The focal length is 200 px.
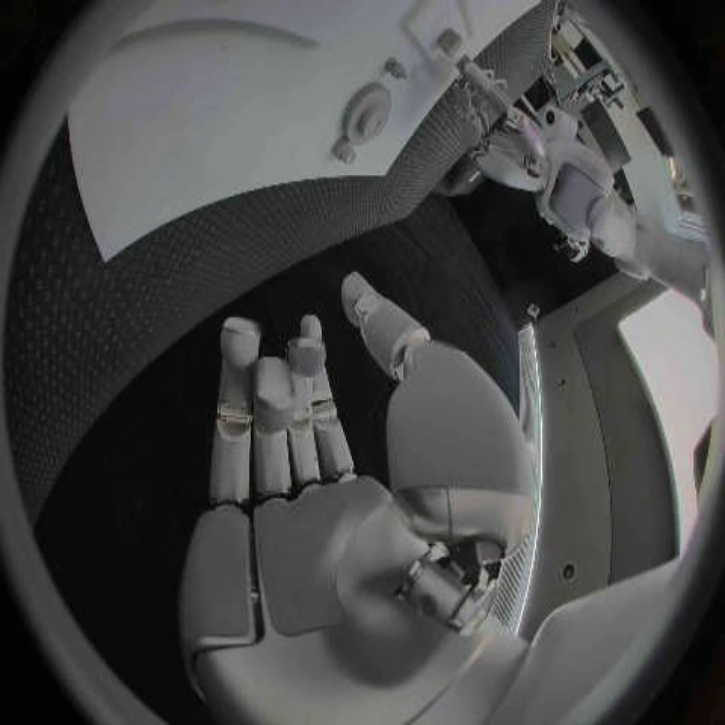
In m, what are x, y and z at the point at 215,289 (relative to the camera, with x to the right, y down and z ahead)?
(-0.174, -0.071, 0.208)

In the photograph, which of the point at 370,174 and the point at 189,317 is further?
the point at 370,174

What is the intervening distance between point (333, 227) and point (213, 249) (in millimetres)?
234

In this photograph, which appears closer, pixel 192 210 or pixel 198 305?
pixel 192 210

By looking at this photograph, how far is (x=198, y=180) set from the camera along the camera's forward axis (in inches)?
3.70

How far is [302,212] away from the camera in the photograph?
0.779 ft

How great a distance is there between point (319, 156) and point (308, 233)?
0.130m

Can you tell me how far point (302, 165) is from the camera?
16.5cm

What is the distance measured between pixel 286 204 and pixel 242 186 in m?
0.075

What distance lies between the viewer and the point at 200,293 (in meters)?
0.188

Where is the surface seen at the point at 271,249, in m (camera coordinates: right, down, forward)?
(-0.118, -0.123, 0.248)

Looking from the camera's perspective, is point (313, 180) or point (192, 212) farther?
point (313, 180)

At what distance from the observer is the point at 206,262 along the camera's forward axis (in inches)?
6.47

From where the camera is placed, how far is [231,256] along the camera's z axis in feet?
0.632

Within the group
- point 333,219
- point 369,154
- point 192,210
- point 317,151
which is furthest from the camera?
point 333,219

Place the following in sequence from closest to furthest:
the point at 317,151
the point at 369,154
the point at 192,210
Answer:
the point at 192,210
the point at 317,151
the point at 369,154

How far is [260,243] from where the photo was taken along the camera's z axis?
0.219 metres

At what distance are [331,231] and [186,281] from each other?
269 millimetres

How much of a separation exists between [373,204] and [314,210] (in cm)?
19.8

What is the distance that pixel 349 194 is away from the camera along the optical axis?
0.945 feet

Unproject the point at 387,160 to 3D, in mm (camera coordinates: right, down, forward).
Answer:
(49, -261, 268)

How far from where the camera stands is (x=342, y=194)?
0.888 ft

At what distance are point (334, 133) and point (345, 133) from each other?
0.052 ft
